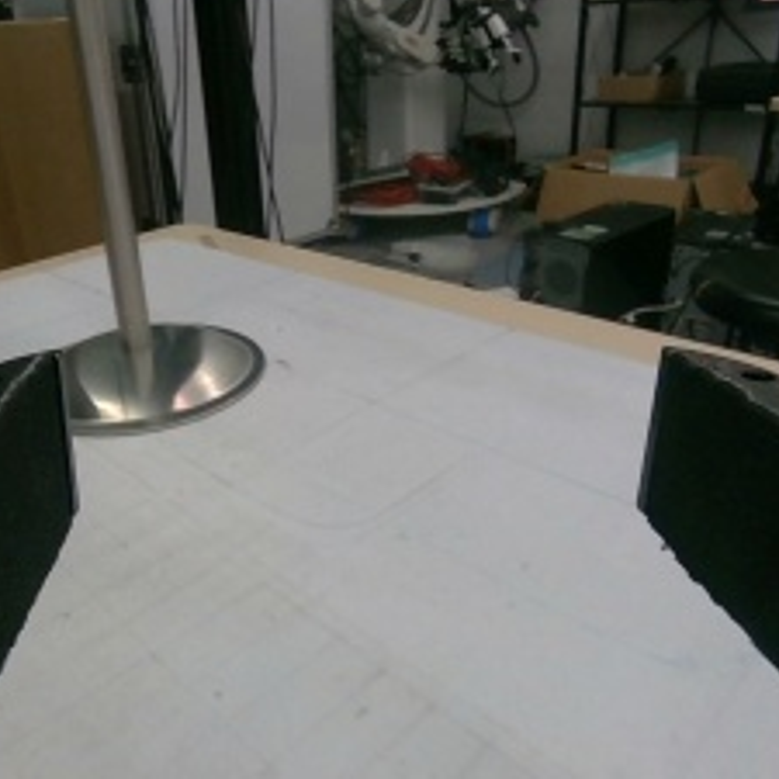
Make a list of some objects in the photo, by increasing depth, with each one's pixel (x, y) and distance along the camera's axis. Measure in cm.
1. black computer tower: [607, 261], 169.7 cm
2. brown cardboard box: [576, 185], 268.4 cm
3. brown cardboard box: [652, 88], 294.7 cm

